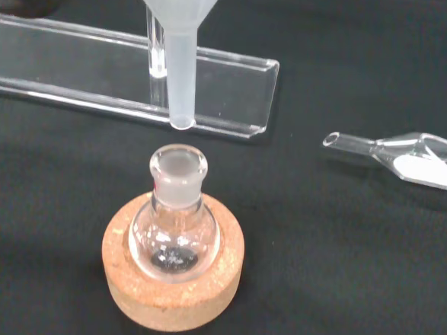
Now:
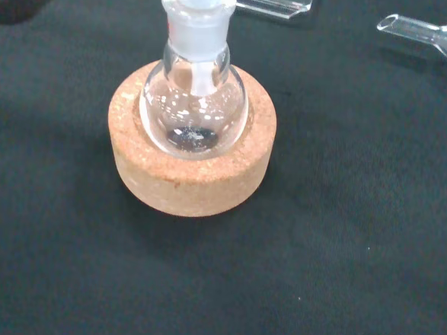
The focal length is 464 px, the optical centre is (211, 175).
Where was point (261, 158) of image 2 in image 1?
[233, 278]
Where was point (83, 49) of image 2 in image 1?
[74, 181]
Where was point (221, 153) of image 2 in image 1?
[199, 275]
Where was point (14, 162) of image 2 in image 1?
[19, 294]
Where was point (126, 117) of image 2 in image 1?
[118, 251]
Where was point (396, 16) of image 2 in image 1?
[337, 134]
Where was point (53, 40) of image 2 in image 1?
[48, 174]
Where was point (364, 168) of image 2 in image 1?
[322, 272]
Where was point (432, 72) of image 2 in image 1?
[372, 179]
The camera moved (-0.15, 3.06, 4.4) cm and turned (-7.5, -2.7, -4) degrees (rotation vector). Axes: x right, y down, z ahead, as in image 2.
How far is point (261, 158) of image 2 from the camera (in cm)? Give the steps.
Same point in image 1: (233, 278)
Lens distortion: small
With the camera's turn undone = (233, 278) rotated by (7.5, 2.7, 4) degrees = (249, 218)
Shift in y = 218 − 158 = 60 px
Pixels from centre = 218 − 175 = 43 px
Depth = (focal length × move down − pixels from centre × move ahead) ÷ shift = (464 × 3.06 − 43 × 4.4) ÷ 60 = (1419.84 − 189.2) ÷ 60 = 1230.64 ÷ 60 = 20.5 cm
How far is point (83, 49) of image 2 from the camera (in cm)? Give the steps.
Same point in image 1: (74, 181)
Lens distortion: small
With the camera's turn undone = (74, 181) rotated by (7.5, 2.7, 4) degrees = (98, 112)
Shift in y = 112 − 49 = 63 px
Pixels from centre = 112 − 175 = -63 px
Depth = (focal length × move down − pixels from centre × move ahead) ÷ shift = (464 × 3.06 − (-63) × 4.4) ÷ 63 = (1419.84 − (-277.2)) ÷ 63 = 1697.04 ÷ 63 = 26.9 cm
